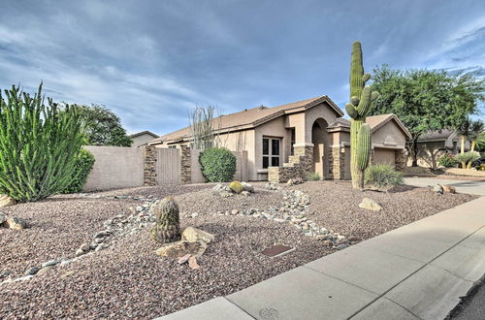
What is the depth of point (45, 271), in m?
3.366
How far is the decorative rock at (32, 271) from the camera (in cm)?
348.6
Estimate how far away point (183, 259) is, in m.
3.355
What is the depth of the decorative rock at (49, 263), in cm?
370.6
